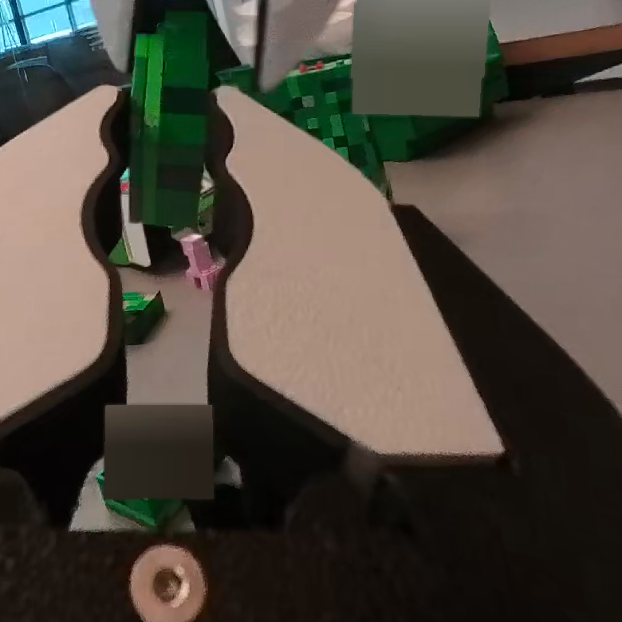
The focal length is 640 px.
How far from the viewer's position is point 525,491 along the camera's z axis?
72 mm

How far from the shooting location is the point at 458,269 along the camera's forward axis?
0.302 ft

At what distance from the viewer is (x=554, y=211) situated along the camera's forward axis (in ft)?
1.718

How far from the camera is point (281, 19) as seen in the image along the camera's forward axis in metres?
0.132

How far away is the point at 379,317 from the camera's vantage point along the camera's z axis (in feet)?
0.275

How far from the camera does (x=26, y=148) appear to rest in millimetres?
95

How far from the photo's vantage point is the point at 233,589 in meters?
0.057

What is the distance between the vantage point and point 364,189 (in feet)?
0.333

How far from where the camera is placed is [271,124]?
0.110 m
